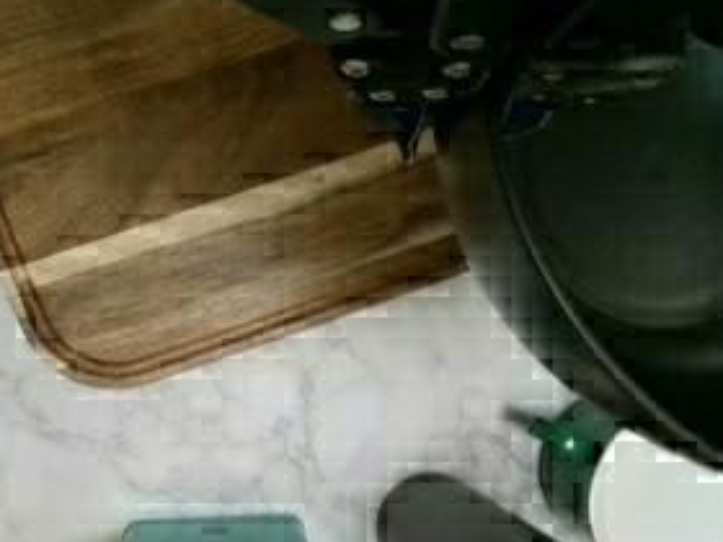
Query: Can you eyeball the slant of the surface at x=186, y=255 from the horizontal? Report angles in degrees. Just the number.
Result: 2
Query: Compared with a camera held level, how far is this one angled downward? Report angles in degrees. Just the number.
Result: 80
